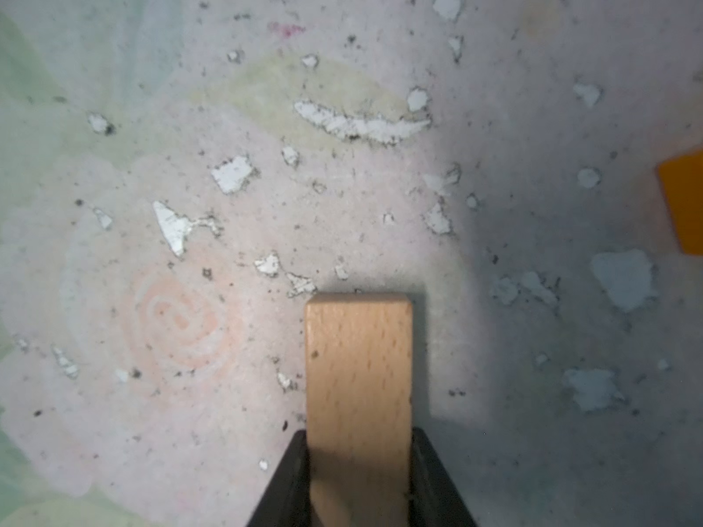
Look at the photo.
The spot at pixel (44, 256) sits 3.7 inches from the camera.
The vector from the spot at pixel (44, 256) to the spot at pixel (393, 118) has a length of 4.6 inches.
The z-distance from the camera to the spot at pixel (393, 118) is 3.6 inches.
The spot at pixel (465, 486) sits 3.8 inches from the camera.
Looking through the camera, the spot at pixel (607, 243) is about 3.7 inches away.
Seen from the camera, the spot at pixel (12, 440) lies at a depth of 3.8 inches.
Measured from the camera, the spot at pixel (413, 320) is 3.7 inches away.
